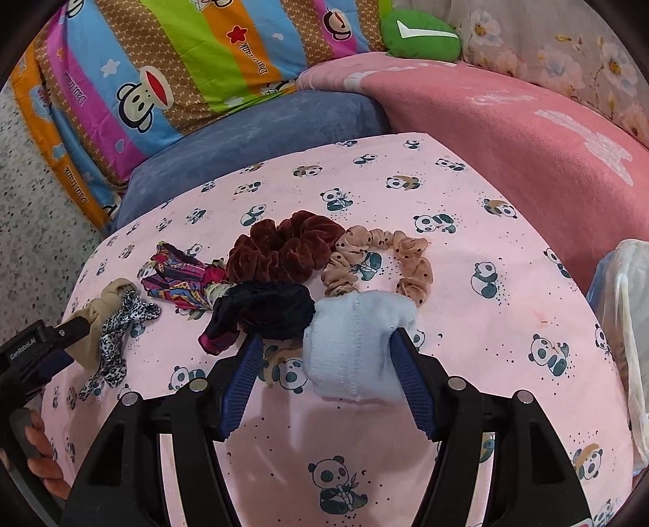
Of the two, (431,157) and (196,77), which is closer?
(431,157)

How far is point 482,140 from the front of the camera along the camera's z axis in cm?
32.5

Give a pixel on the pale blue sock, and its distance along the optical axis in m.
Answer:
[357, 345], 0.120 m

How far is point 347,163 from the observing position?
281mm

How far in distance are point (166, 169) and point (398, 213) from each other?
529mm

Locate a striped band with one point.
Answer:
(178, 279)

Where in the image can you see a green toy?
[422,36]

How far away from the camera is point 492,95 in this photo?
31.4 centimetres

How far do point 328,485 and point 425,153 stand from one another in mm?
344

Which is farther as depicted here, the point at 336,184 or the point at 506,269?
the point at 336,184

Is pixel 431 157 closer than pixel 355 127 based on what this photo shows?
Yes

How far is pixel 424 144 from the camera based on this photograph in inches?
11.62

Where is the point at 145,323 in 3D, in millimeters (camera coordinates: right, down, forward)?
(-170, 47, 189)

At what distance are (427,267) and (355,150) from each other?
0.22m

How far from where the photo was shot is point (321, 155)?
31.3 centimetres

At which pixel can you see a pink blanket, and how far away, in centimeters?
(506,134), 27.2 centimeters

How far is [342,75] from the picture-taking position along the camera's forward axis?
58.7 cm

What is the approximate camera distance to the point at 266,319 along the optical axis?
127 mm

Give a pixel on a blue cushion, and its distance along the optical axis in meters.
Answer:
(252, 137), 0.487 meters

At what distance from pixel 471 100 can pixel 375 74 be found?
1.051 feet

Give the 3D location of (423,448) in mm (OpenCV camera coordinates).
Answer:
(50, 91, 100)

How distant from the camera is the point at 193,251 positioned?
23.7cm

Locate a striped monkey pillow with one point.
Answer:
(194, 56)
